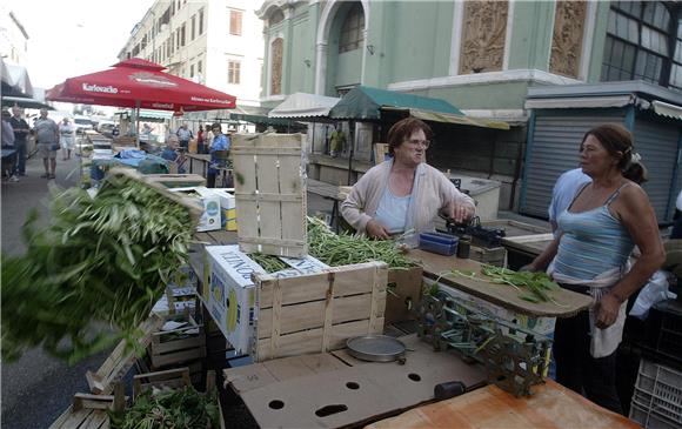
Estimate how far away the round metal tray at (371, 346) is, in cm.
216.4
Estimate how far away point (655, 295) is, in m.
2.891
